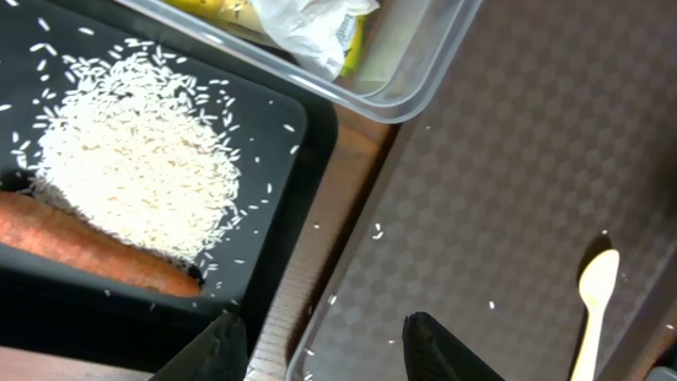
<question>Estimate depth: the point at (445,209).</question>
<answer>About 0.290m from the camera.</answer>
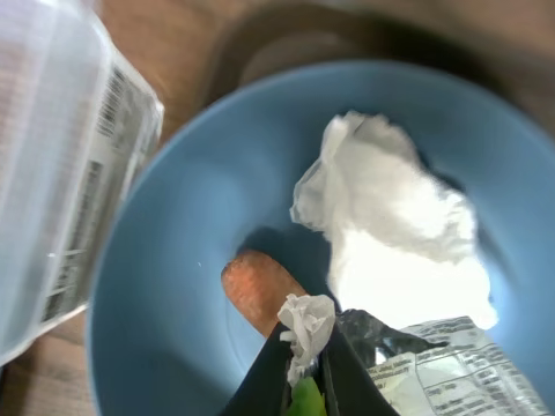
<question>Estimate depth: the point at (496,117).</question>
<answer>About 0.138m from the camera.</answer>
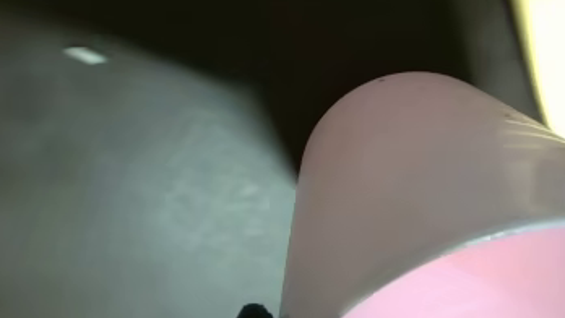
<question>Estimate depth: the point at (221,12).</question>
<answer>About 0.126m from the camera.</answer>
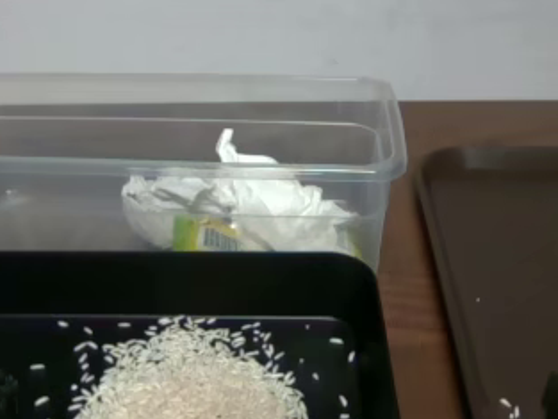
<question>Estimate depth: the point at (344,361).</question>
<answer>About 0.312m from the camera.</answer>
